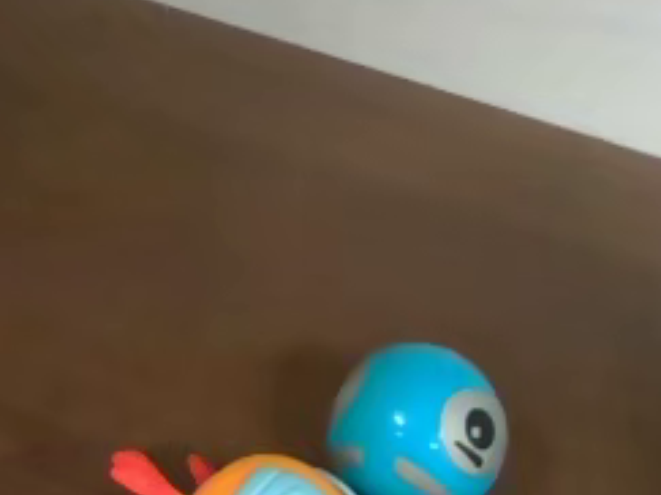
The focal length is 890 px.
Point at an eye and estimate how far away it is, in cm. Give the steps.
Location: (471, 420)
Opposite edges: (474, 390), (474, 474)
Apparent size = 474 - 390 = 84 px
True size ≈ 2.6 cm
Distance from the camera = focal length × true size / apparent size = 890 × 2.6 / 84 = 27.5 cm
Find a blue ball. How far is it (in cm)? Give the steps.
Location: (417, 417)
Opposite edges: (356, 369), (481, 494)
Apparent size = √((481 - 356)² + (494 - 369)²) = 177 px
True size ≈ 5.5 cm
Distance from the camera = focal length × true size / apparent size = 890 × 5.5 / 177 = 27.7 cm
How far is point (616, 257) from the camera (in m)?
0.490
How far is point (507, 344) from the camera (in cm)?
40.3
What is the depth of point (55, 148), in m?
0.454
